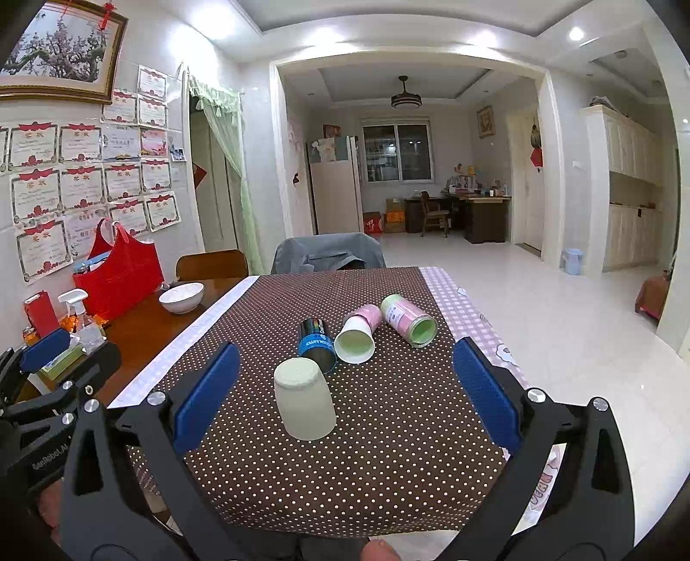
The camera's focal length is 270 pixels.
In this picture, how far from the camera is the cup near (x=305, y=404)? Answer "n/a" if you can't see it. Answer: Roughly 0.30 m.
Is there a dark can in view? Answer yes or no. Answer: yes
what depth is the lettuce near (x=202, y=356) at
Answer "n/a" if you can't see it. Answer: n/a
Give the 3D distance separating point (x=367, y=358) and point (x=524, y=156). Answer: The distance is about 4.43 m.
